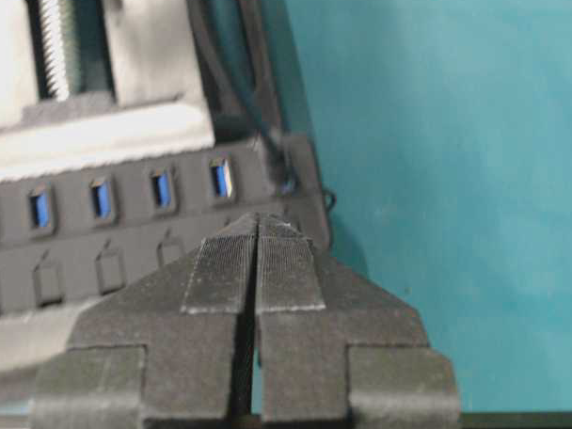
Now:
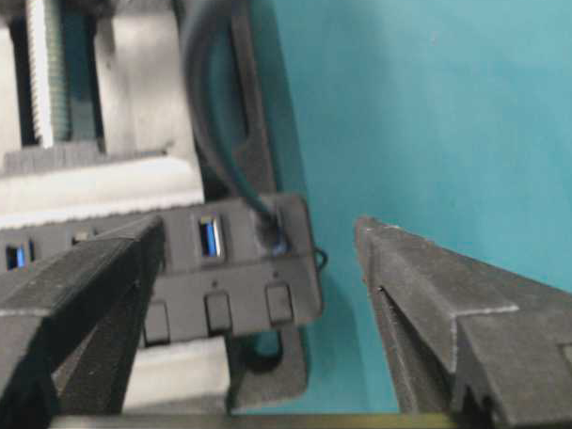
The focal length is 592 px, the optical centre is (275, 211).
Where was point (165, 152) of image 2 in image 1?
[175, 100]
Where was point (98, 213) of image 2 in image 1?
[113, 159]
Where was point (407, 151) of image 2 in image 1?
[413, 98]
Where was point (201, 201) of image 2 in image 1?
[211, 145]
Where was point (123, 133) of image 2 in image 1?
[134, 83]
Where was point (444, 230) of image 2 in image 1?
[451, 173]
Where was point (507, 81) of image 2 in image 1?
[511, 25]
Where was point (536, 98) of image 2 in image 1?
[541, 40]
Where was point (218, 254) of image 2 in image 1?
[229, 194]
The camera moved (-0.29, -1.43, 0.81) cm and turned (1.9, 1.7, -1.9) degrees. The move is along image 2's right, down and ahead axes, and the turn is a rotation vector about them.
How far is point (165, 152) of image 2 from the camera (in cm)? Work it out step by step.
Same point in image 1: (175, 100)
Lens distortion: small
Corrected for the turn = (175, 100) rotated by (-1.9, -1.7, 1.9) degrees = (161, 116)
Disparity in y = 116 - 152 = -36 px
Pixels from centre = 116 - 211 = -95 px
Depth = (focal length * move down - pixels from centre * move ahead) / disparity = (592 * (-1.43) - (-95) * 0.81) / (-36) = (-846.56 - (-76.95)) / (-36) = -769.61 / (-36) = 21.4 cm
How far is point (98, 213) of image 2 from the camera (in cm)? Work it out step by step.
Same point in image 1: (113, 159)
Lens distortion: small
Corrected for the turn = (113, 159) rotated by (-1.9, -1.7, 1.9) degrees = (96, 173)
Disparity in y = 173 - 213 = -40 px
Pixels from centre = 173 - 211 = -38 px
Depth = (focal length * move down - pixels from centre * move ahead) / disparity = (592 * (-1.43) - (-38) * 0.81) / (-40) = (-846.56 - (-30.78)) / (-40) = -815.78 / (-40) = 20.4 cm
